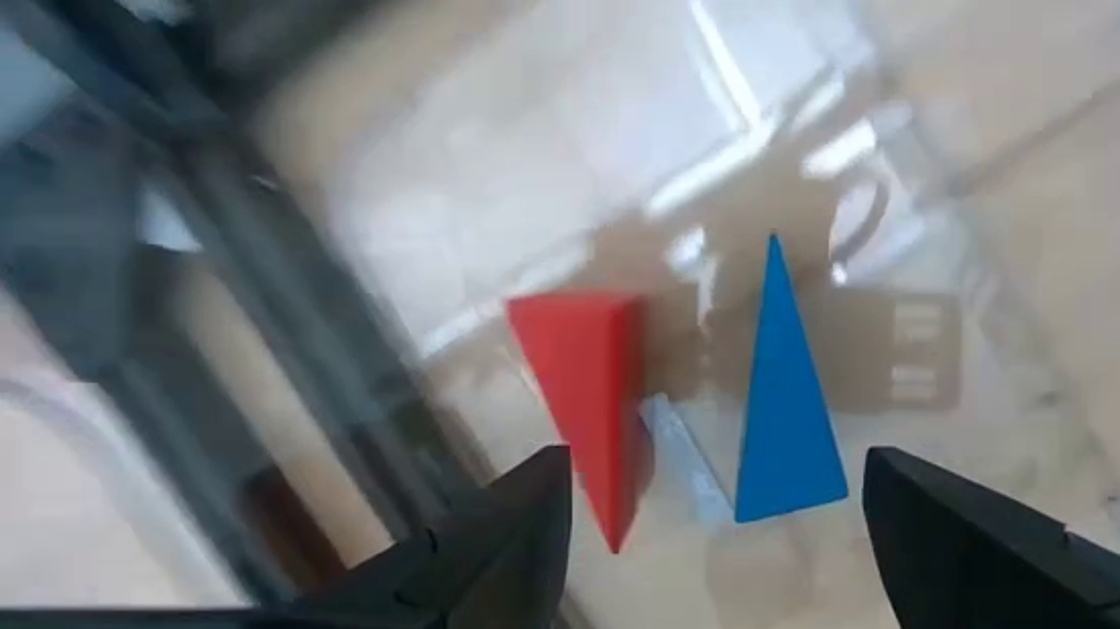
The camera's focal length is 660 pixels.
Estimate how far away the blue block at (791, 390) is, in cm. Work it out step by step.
Real size ≈ 5.0 cm
Edges: (791, 283), (791, 511)
Size in the image = 511 - 283 = 228 px
Distance from the camera = focal length × real size / size in the image = 660 × 5.0 / 228 = 14.5 cm
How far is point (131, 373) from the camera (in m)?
0.180
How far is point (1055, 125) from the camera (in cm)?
15.4
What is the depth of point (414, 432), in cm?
17.9
